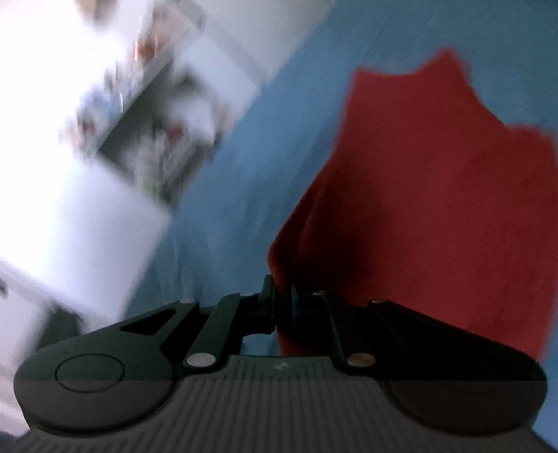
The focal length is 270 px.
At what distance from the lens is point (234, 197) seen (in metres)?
0.47

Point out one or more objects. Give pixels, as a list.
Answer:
- red garment [441,211]

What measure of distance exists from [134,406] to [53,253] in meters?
1.37

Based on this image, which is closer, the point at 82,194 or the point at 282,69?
the point at 282,69

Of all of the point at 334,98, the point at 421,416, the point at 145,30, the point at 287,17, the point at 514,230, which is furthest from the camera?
the point at 287,17

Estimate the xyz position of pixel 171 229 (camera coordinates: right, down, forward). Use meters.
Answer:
(-0.231, 0.007, 0.553)

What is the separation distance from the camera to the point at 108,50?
0.74 metres

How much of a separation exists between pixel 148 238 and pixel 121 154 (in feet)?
1.42

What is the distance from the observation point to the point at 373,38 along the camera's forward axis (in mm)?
509

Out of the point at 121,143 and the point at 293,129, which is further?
the point at 121,143

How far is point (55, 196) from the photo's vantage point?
0.90m

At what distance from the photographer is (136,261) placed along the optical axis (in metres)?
1.22

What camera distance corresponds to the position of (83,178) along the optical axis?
95.2cm

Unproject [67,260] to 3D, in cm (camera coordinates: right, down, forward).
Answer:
(-99.5, 16.3, 99.5)

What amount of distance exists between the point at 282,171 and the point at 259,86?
0.63 meters

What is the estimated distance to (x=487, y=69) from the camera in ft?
0.88

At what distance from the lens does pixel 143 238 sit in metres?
1.22

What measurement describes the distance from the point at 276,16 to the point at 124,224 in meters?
1.13
